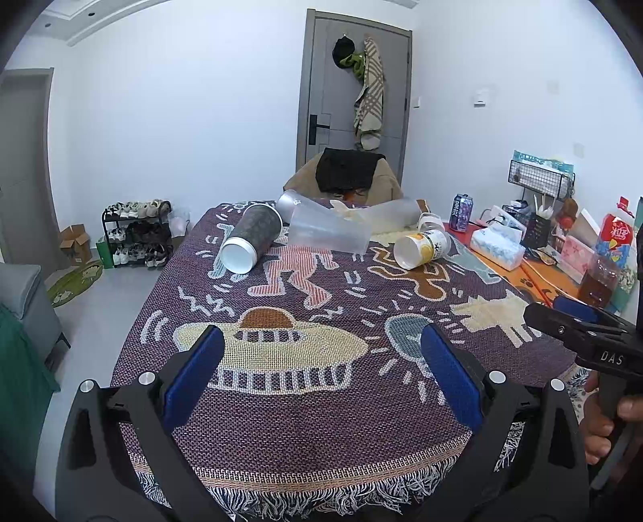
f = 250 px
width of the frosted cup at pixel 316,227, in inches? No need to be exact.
3in
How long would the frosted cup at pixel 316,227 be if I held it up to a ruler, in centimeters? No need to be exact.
16cm
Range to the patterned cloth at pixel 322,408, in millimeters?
205mm
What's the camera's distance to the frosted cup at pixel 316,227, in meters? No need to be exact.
0.48m
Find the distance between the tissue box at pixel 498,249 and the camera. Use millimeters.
505mm
